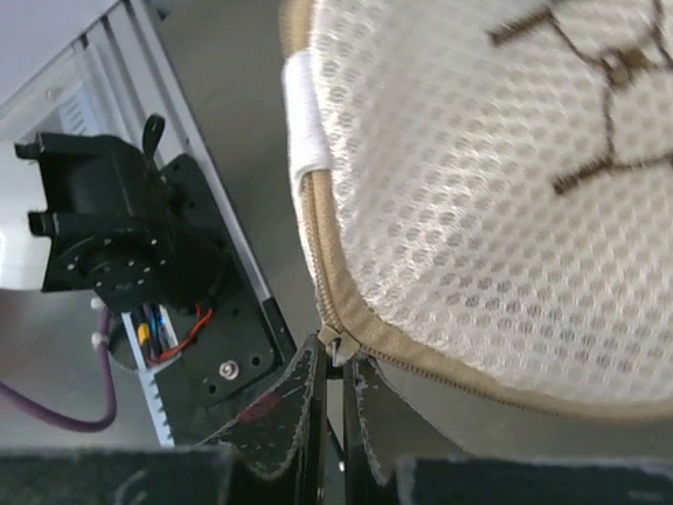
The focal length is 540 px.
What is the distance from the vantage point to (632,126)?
0.451 feet

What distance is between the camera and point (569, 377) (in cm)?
12.5

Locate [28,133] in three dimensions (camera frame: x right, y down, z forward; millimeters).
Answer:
(-316, -122, 558)

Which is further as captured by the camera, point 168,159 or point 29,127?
point 29,127

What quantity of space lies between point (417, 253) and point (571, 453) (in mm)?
224

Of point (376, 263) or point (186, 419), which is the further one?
point (186, 419)

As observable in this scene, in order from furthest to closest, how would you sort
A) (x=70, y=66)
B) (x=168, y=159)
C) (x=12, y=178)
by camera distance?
1. (x=70, y=66)
2. (x=168, y=159)
3. (x=12, y=178)

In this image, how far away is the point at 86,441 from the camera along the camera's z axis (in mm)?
432

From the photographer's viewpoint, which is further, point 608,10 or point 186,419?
point 186,419

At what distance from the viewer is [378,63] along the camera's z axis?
0.130m

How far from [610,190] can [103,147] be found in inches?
10.76

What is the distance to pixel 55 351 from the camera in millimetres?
470

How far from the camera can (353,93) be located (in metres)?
0.128

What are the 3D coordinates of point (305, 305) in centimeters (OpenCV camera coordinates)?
(-2.1, 3.8, 37.8)

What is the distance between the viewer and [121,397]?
0.427 meters

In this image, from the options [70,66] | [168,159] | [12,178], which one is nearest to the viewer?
[12,178]

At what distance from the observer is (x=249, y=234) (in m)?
0.413

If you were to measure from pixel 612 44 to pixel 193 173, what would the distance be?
35.4cm

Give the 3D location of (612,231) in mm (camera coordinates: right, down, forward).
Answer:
(70, -5, 134)

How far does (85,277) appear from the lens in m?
0.299

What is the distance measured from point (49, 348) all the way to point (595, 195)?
1.560 ft

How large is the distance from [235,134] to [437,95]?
33.2cm

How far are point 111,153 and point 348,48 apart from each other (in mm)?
226
